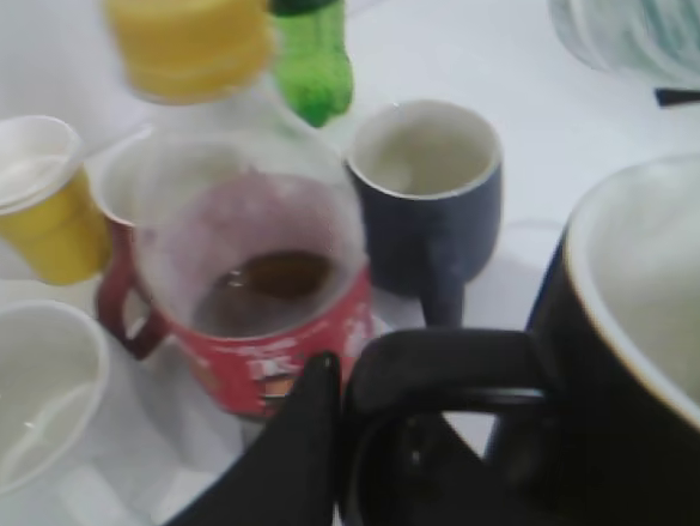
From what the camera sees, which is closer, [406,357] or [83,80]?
[406,357]

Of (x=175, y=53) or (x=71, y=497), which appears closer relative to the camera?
(x=175, y=53)

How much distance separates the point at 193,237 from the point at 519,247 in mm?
256

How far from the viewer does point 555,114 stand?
428 millimetres

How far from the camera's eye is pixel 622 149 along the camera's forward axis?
0.400m

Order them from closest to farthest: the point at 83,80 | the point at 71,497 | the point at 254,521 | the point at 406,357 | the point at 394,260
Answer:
the point at 254,521 < the point at 406,357 < the point at 71,497 < the point at 394,260 < the point at 83,80

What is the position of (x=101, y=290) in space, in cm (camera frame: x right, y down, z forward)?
(-11.8, 1.3, 28.0)

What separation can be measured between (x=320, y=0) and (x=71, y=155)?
177mm

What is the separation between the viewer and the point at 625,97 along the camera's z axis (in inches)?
17.03

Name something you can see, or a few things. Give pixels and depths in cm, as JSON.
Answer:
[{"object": "yellow cap", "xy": [192, 37], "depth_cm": 9.2}, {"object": "small yellow cup", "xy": [38, 200], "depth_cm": 30.7}]

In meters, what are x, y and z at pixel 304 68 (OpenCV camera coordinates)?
(-0.032, -0.135, 0.406)

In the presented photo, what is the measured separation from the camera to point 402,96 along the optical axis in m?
0.456

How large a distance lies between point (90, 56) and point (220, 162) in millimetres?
344

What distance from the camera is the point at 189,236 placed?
0.467ft

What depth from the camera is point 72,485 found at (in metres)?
0.212

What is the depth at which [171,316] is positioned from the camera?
6.10 inches

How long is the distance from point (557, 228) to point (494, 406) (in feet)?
0.995

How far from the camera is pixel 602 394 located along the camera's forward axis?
0.248ft
